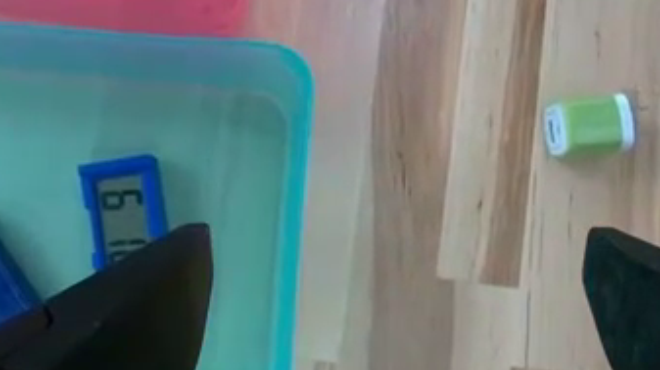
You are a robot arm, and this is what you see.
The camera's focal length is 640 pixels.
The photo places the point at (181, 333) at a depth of 9.0 centimetres.
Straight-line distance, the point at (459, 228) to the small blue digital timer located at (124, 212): 16.6 centimetres.
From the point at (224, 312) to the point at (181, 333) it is 23.3 centimetres.
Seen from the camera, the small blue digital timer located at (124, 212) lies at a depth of 30.3 centimetres.
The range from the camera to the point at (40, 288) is 31.1 centimetres.
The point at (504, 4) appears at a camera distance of 33.8 centimetres.
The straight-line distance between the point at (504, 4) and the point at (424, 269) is 14.9 centimetres.
